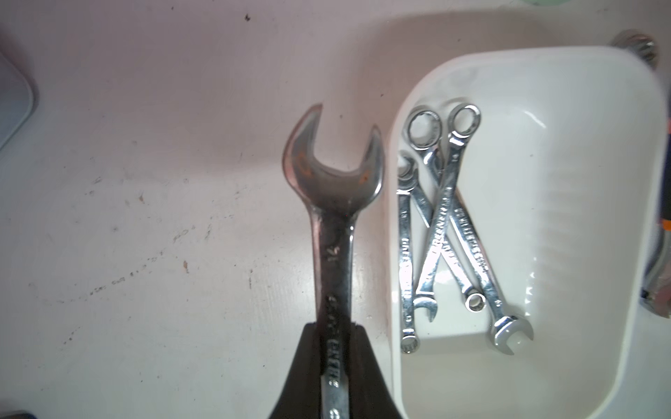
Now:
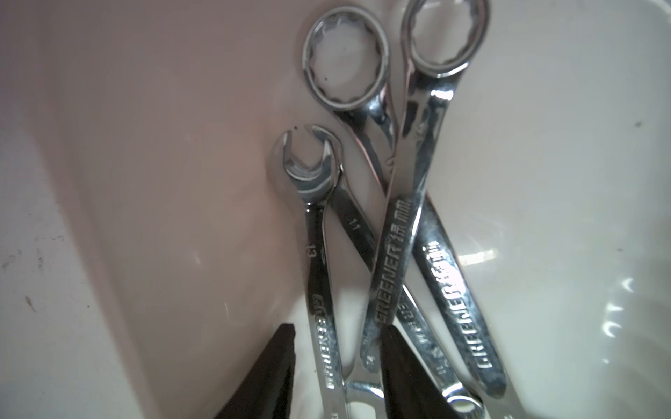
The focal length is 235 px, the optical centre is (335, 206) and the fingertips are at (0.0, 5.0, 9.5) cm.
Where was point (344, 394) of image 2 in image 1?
[413, 303]
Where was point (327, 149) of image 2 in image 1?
[415, 166]
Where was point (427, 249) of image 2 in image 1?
[456, 213]
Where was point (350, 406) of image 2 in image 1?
[416, 311]
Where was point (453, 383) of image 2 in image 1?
[468, 284]
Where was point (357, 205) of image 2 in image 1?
[424, 192]
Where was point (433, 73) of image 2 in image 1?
[458, 136]
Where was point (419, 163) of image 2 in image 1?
[454, 173]
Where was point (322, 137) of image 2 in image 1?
[412, 161]
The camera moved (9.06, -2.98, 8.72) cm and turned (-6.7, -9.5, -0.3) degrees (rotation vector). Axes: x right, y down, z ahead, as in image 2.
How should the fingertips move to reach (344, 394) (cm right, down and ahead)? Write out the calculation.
Match in image 1: (413, 303)
Lens distortion: small
With the camera's turn undone = (413, 303) rotated by (6.7, 9.5, 0.3) degrees = (454, 278)
Disparity in y = 278 - 394 = -116 px
Pixels from centre = 278 - 206 = 72 px
Depth = (focal length × move down - pixels from centre × move ahead) / disparity = (235 × (-2.98) - 72 × 8.72) / (-116) = (-700.3 - 627.84) / (-116) = -1328.14 / (-116) = 11.4 cm
Right of the camera ≈ 0.5 cm
Down from the camera ≈ 8.6 cm
From the fingertips = (right, down, depth) - fingertips = (0.5, 8.6, 11.4) - (0.0, 5.0, 9.5) = (0.5, 3.6, 1.9) cm
If I closed now, would that point be between the fingertips? no
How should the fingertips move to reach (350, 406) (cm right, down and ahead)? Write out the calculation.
Match in image 1: (416, 311)
Lens distortion: small
With the camera's turn undone = (416, 311) rotated by (6.7, 9.5, 0.3) degrees = (457, 286)
Disparity in y = 286 - 406 = -120 px
Pixels from centre = 286 - 206 = 80 px
Depth = (focal length × move down - pixels from centre × move ahead) / disparity = (235 × (-2.98) - 80 × 8.72) / (-120) = (-700.3 - 697.6) / (-120) = -1397.9 / (-120) = 11.6 cm
Right of the camera ≈ 0.8 cm
Down from the camera ≈ 9.3 cm
From the fingertips = (right, down, depth) - fingertips = (0.8, 9.3, 11.6) - (0.0, 5.0, 9.5) = (0.8, 4.3, 2.1) cm
If I closed now, would that point be between the fingertips? no
